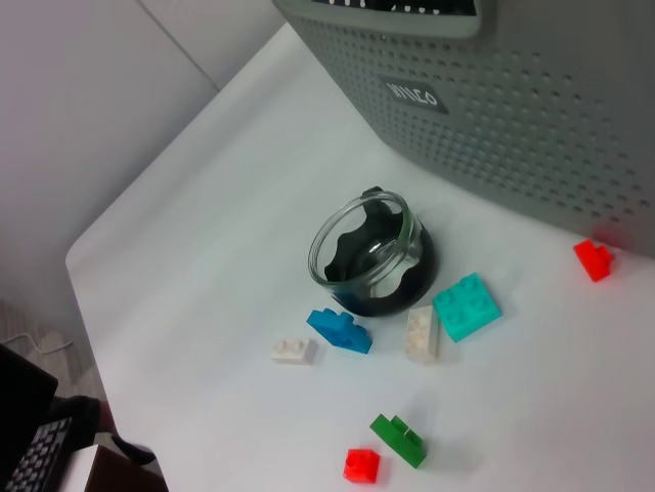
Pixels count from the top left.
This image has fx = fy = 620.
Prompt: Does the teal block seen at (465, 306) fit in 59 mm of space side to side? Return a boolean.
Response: true

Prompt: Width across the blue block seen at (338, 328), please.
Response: about 39 mm

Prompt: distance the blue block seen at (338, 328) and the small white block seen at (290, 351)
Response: about 64 mm

